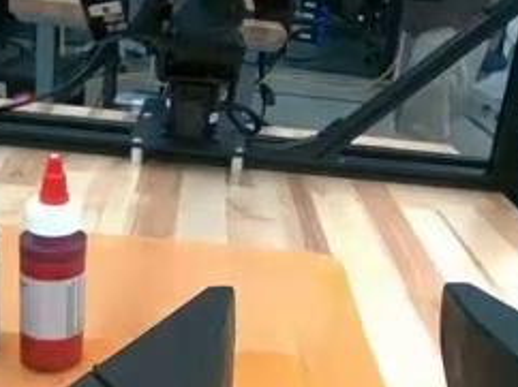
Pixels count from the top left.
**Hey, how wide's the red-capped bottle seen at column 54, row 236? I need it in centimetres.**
3 centimetres wide.

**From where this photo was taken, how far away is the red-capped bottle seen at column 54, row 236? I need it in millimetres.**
Maybe 354 millimetres.

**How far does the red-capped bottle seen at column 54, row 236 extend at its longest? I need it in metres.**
Somewhere around 0.12 metres.

